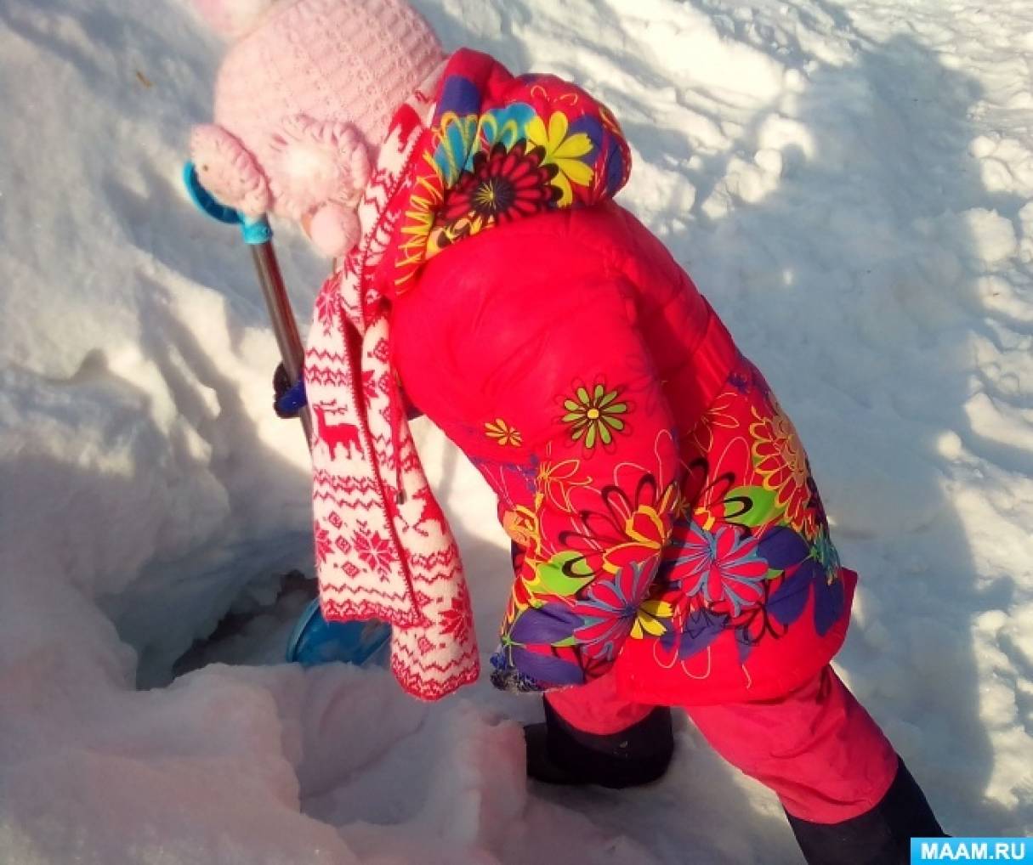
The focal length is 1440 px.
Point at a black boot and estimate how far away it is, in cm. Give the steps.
Position in the image: (599, 751)
Endpoints: (527, 754), (673, 749)
Apparent size = √((673 - 527)² + (754 - 749)²) = 146 px
Real size ≈ 16.2 cm
Distance = focal length · real size / apparent size = 1440 · 16.2 / 146 = 159.8 cm
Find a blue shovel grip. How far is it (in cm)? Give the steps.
Position in the image: (224, 212)
Endpoints: (183, 178), (269, 240)
Apparent size = √((269 - 183)² + (240 - 178)²) = 106 px
Real size ≈ 10.0 cm
Distance = focal length · real size / apparent size = 1440 · 10.0 / 106 = 135.8 cm
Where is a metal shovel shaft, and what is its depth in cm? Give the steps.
Position in the image: (281, 319)
Endpoints: (263, 243), (310, 447)
Apparent size = √((310 - 263)² + (447 - 243)²) = 209 px
Real size ≈ 21.9 cm
Distance = focal length · real size / apparent size = 1440 · 21.9 / 209 = 150.9 cm
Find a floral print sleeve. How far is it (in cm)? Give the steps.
Position in the image: (581, 496)
Endpoints: (565, 686), (596, 292)
Apparent size = √((596 - 565)² + (686 - 292)²) = 395 px
Real size ≈ 33.6 cm
Distance = focal length · real size / apparent size = 1440 · 33.6 / 395 = 122.5 cm
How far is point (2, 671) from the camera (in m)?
1.34
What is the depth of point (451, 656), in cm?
146.9
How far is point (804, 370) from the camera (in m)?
2.10
